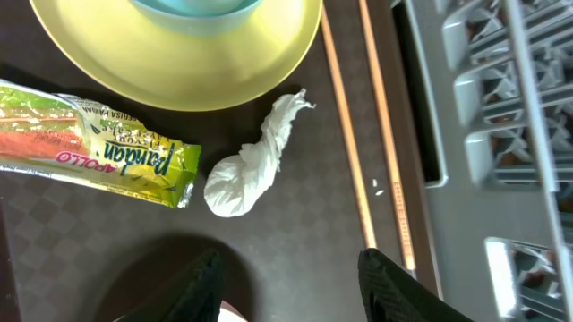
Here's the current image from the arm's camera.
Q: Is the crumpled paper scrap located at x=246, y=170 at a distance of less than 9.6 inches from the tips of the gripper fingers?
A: yes
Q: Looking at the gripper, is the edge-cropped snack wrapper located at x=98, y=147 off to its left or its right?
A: Left, I think.
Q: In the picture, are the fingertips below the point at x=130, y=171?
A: Yes.
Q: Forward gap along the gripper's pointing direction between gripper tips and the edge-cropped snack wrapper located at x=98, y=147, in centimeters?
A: Around 9.6 centimeters forward.
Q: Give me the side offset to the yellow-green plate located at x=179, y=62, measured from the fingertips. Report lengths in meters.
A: My estimate is 0.075 meters left.
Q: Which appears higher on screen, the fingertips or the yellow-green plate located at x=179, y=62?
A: The yellow-green plate located at x=179, y=62 is higher in the image.
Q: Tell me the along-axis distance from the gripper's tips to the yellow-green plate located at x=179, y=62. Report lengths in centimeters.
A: 14.0 centimeters from the fingertips.
